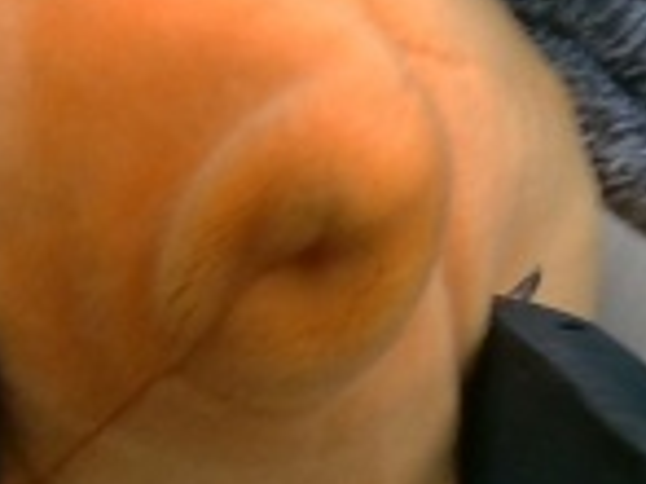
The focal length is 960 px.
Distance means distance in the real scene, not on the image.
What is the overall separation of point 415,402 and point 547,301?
0.031 m

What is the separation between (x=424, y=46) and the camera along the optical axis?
86mm

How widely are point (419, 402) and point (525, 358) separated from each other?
10 mm

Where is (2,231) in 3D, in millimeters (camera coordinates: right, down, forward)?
(-29, -1, 82)

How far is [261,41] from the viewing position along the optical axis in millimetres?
77

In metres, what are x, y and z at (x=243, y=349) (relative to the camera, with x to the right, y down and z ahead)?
(-0.007, 0.009, 0.078)

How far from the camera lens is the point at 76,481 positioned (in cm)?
8.6

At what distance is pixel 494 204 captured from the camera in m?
0.096

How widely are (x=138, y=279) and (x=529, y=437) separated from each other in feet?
0.123

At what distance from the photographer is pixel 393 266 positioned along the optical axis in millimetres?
79

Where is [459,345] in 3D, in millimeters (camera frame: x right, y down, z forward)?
(13, 10, 95)

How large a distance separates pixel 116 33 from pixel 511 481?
0.053 meters

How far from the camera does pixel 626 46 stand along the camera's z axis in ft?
0.469

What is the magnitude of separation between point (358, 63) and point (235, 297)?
2.1cm

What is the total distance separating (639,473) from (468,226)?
2.8cm

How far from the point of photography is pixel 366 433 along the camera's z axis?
87mm

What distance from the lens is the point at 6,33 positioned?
0.078 metres

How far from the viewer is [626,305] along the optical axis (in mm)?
272
